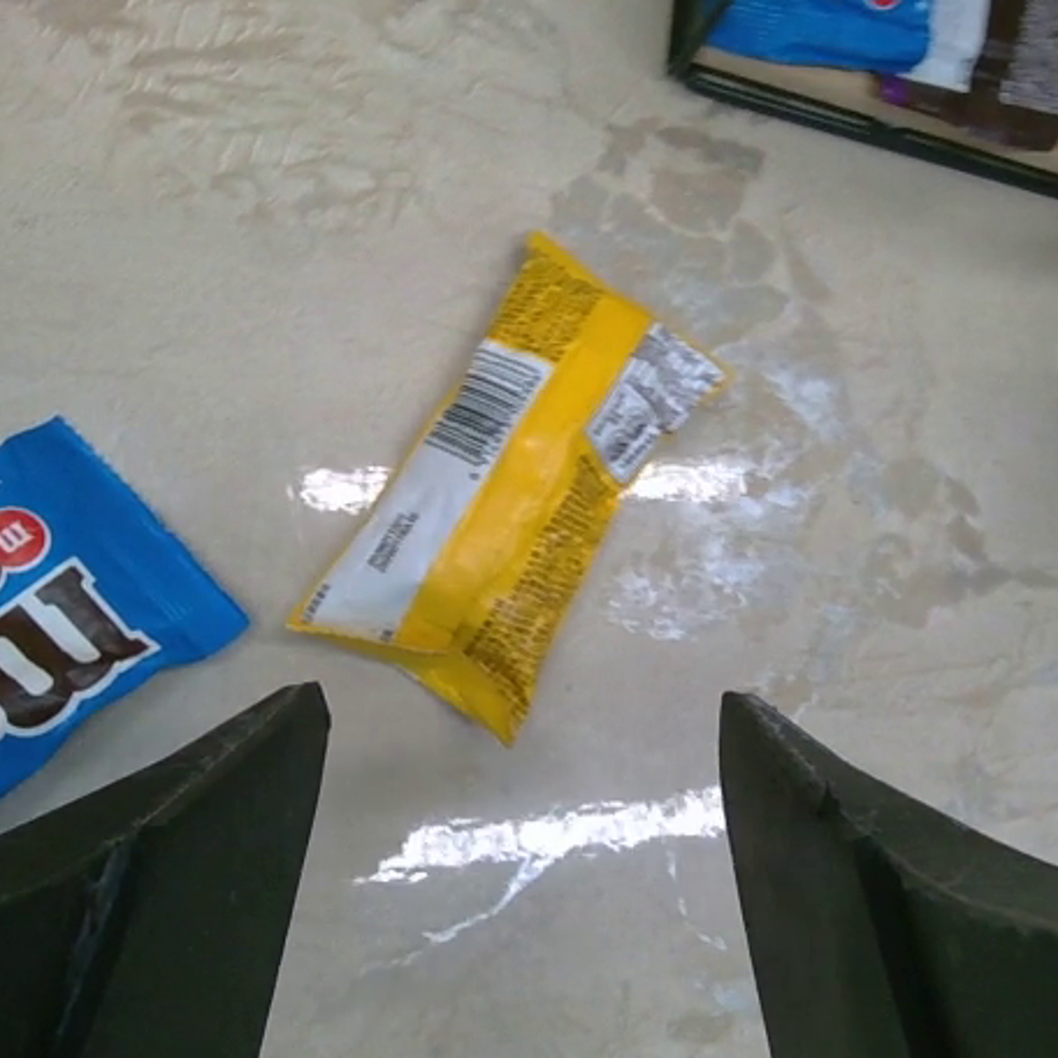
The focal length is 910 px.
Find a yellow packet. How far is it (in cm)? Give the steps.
Pixel: (453, 585)
Opposite edges: (407, 669), (637, 306)
Apparent size = sqrt((637 - 407)^2 + (669 - 306)^2) = 430 px
Physical size: about 10.6 cm
Depth = focal length * physical size / apparent size = 910 * 10.6 / 430 = 22.4 cm
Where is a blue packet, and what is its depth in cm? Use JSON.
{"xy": [35, 592], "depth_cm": 19.2}
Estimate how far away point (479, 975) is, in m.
0.228
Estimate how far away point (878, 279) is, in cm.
27.2
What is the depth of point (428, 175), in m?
0.234
